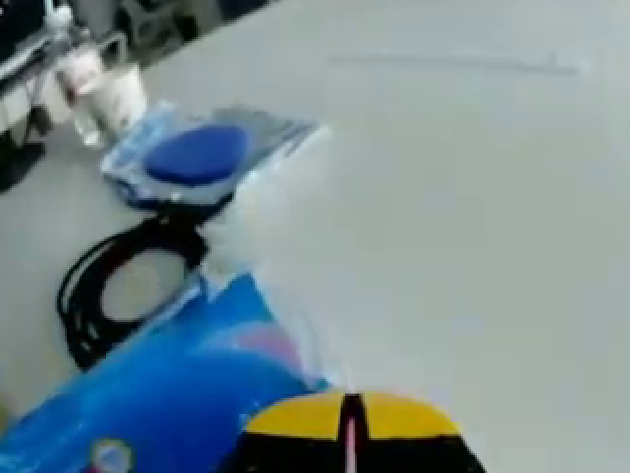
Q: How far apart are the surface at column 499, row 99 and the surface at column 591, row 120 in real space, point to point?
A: The distance is about 8.1 cm.
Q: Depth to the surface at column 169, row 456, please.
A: Estimated at 12.2 cm.
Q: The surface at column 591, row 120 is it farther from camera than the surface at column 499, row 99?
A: No.
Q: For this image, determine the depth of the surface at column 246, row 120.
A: 35.2 cm from the camera.
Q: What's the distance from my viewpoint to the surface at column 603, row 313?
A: 14.9 cm or so.
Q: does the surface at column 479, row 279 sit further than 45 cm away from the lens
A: No.
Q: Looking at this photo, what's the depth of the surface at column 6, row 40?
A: About 56.3 cm from the camera.
